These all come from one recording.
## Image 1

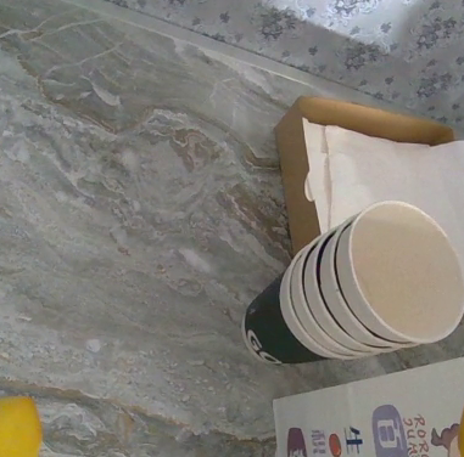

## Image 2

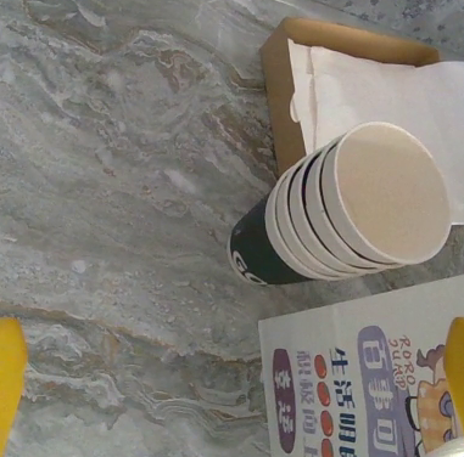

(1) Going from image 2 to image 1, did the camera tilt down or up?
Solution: Up
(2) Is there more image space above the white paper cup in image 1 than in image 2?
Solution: Yes
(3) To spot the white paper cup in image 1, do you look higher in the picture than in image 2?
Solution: No
